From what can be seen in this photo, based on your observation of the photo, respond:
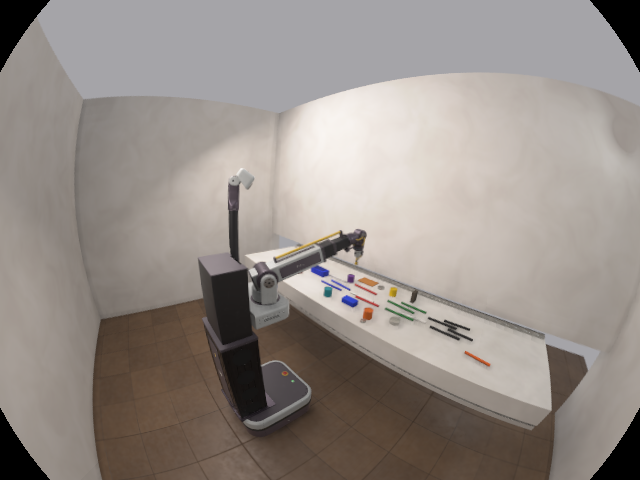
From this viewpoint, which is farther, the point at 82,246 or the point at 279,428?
the point at 82,246

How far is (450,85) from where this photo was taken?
48.71 inches

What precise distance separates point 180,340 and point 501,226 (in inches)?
124.19

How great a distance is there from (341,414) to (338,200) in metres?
2.055

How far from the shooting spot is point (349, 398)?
4.853ft

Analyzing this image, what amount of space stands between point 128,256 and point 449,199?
343.6cm

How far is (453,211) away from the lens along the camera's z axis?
1.461 m

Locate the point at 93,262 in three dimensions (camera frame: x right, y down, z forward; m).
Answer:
(-2.732, 0.271, 1.591)

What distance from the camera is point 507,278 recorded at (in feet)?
3.849

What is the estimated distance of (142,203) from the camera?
6.449ft

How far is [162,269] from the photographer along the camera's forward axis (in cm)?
230.2

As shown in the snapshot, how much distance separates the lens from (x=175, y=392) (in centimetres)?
122.8

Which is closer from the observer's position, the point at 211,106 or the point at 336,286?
the point at 336,286

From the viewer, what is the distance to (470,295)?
1406mm

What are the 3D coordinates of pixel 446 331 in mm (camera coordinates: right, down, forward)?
(801, 579, 1133)

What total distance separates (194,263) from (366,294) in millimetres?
2298

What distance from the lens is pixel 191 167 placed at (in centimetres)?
230.3

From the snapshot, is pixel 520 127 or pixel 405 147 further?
pixel 405 147

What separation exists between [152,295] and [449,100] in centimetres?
389.2

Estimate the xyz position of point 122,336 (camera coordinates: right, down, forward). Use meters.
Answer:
(-2.282, 1.115, 1.596)

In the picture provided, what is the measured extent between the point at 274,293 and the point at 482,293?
152.5 centimetres

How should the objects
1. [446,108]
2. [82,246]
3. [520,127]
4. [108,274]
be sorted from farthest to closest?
[108,274] > [82,246] > [446,108] > [520,127]

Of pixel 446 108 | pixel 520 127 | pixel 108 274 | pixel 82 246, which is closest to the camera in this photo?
pixel 520 127
